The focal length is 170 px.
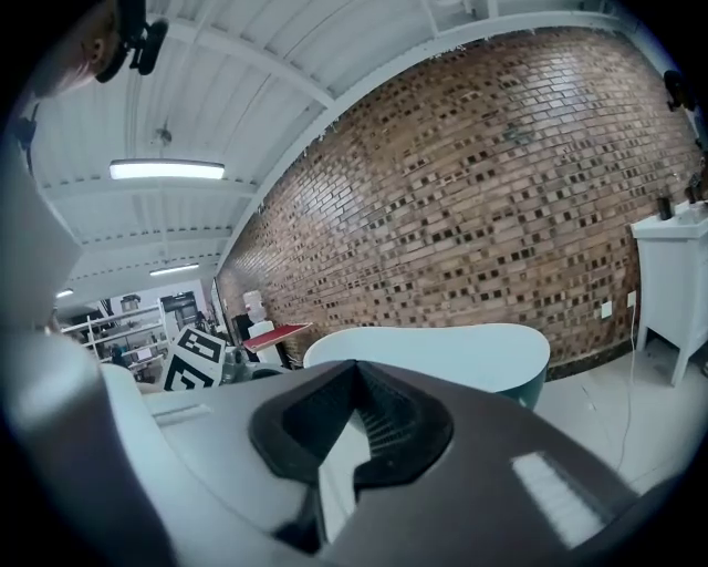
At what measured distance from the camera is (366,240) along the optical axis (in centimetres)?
121.1

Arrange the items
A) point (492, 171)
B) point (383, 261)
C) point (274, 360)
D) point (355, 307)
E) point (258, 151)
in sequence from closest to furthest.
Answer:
1. point (492, 171)
2. point (383, 261)
3. point (355, 307)
4. point (258, 151)
5. point (274, 360)

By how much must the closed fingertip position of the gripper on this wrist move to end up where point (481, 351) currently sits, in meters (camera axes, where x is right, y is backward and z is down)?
(0.635, -0.595, 0.308)

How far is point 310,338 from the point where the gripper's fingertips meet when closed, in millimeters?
1935

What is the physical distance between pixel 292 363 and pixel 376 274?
1771 mm

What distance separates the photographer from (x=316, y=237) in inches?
58.49

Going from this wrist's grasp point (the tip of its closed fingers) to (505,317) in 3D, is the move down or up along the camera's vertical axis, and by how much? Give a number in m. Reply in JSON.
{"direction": "down", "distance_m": 0.162}

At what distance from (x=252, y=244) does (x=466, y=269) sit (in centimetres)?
268.7

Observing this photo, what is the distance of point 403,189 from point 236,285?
3.62 meters

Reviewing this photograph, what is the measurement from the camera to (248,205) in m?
2.22

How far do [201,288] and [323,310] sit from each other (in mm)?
4037

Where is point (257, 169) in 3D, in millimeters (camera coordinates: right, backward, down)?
(-1385, -1843, -1517)

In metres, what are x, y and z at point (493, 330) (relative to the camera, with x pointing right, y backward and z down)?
(0.774, -0.781, 0.285)

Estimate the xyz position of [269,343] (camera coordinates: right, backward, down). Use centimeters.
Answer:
(-72.6, -122.7, 51.6)

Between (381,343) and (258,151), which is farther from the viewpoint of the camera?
(258,151)

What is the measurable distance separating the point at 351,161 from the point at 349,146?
5.50 inches

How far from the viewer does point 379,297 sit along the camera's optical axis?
123.8 centimetres

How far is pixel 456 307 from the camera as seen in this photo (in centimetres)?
94.7

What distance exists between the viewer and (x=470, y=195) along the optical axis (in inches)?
30.88

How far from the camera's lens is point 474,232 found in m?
0.82

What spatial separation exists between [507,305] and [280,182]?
235.1 cm

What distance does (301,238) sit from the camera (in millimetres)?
1613

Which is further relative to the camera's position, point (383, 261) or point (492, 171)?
point (383, 261)

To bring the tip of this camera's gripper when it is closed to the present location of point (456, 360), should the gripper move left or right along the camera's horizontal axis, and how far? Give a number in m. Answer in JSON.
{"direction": "right", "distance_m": 0.528}

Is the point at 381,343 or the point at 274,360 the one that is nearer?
the point at 381,343

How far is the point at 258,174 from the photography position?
192.9cm

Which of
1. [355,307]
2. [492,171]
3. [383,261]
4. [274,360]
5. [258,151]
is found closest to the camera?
[492,171]
